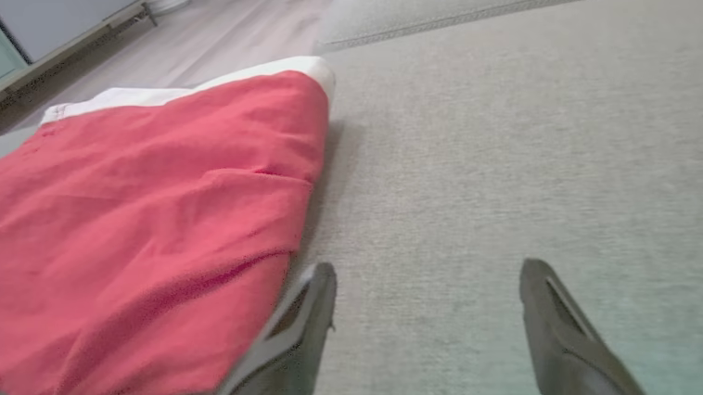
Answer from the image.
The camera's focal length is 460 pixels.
**quick q: the spot at pixel 249,119 farther from cam than the spot at pixel 48,91?**
No.

**Tell me how much more distant the spot at pixel 129,216 is than the spot at pixel 60,353. I need it in millimetres.**
31 millimeters.

**What's the camera's distance to the spot at pixel 379,76 in millimetres?**
303 millimeters.

**What's the camera's distance to the spot at pixel 157,253 in millimetres?**
178 millimeters.

**How far off is the spot at pixel 404,160 from whoever took this picture in millimetres?**
214 millimeters.

